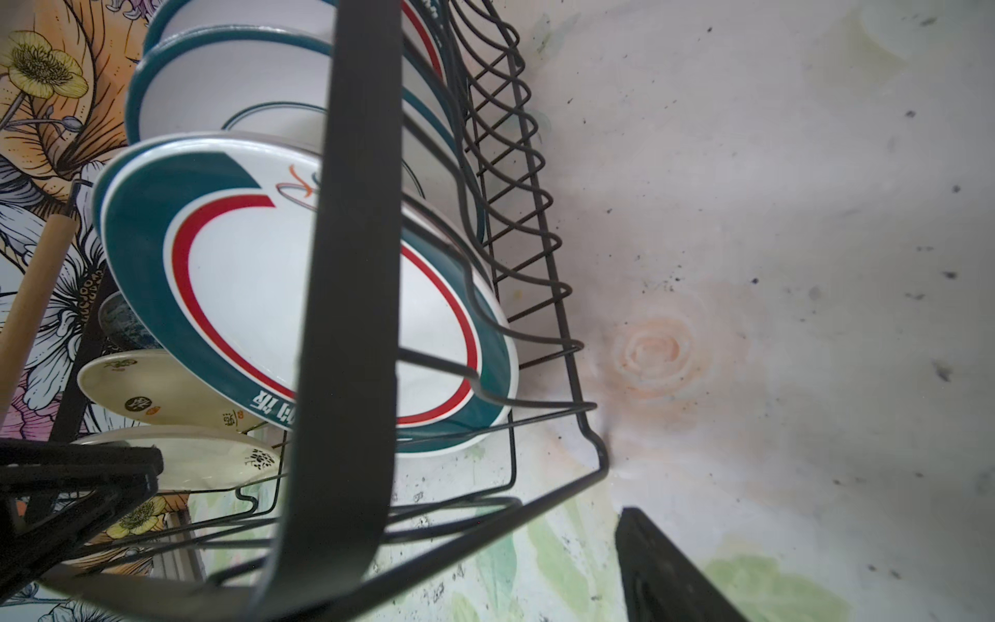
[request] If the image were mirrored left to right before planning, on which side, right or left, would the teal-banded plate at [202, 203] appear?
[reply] right
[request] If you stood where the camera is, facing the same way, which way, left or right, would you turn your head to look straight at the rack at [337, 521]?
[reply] left
